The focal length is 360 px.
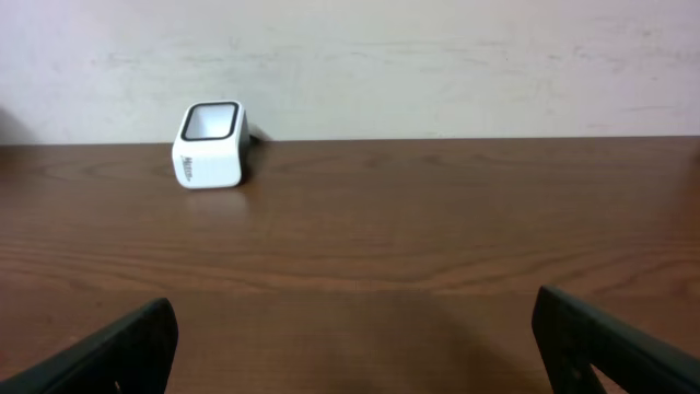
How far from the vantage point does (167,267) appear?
0.354m

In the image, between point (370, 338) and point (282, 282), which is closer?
point (370, 338)

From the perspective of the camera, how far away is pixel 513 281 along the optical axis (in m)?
0.319

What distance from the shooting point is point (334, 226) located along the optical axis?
40.2 centimetres

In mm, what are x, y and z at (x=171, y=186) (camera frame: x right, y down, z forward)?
(-246, -12, 495)

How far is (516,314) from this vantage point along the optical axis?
0.947 ft

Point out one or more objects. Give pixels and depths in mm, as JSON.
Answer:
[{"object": "scanner", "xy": [210, 145], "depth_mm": 454}]

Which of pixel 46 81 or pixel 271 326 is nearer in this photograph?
pixel 271 326

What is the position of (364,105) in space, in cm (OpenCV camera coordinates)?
(2.9, -14.3, 56.8)

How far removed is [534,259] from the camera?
34.3 cm

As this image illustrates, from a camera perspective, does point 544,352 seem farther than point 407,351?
No

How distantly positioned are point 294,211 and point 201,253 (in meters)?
0.114

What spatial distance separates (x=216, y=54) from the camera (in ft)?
1.777

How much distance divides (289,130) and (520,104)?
0.372 m

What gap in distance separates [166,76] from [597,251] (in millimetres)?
629

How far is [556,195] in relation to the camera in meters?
0.437

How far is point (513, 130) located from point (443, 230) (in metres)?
0.287

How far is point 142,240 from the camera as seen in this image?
1.294ft
